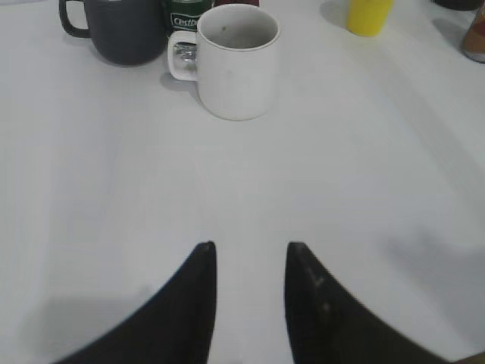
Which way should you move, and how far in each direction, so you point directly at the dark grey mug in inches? Shift 5.3 inches left and 2.6 inches up.
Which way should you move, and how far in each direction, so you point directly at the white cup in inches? Shift 0.4 inches left and 1.2 inches up.
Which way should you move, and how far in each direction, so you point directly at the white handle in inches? Shift 2.7 inches left and 2.4 inches up.
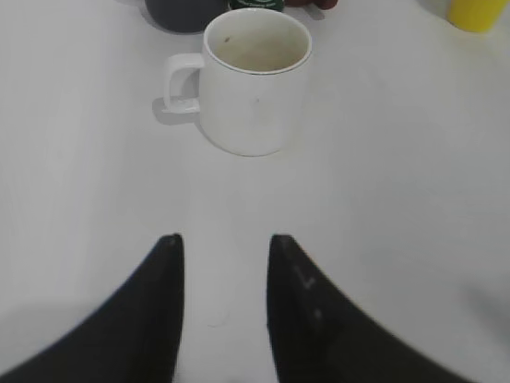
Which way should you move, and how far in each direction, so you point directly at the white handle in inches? Shift 1.2 inches left and 0.4 inches up.
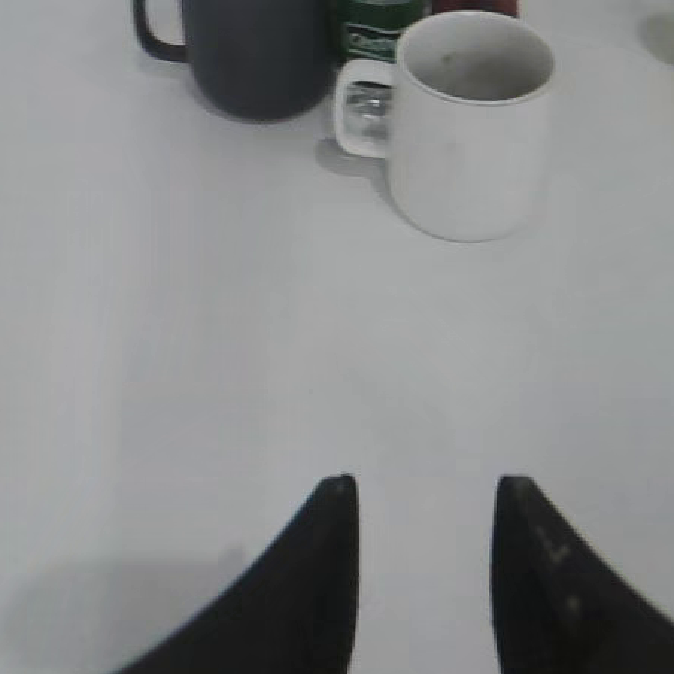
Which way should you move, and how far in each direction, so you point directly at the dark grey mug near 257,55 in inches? Shift 3.6 inches left and 2.7 inches up.
